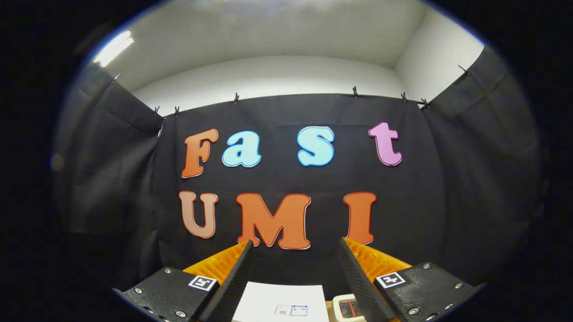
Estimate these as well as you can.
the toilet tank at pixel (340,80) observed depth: not in this picture
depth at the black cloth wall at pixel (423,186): 64.2 cm
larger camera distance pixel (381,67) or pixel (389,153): pixel (381,67)
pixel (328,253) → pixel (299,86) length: 174.6 cm
